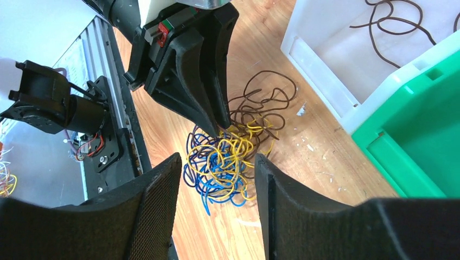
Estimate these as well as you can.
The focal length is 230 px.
Between saying the white bin at pixel (x=353, y=80) is on the photo's right and saying it is on the photo's left, which is the mistake, the second or the first?
A. the first
B. the second
B
If you covered the left half of this photo with your hand, would most of the white bin at pixel (x=353, y=80) still be visible?
A. no
B. yes
B
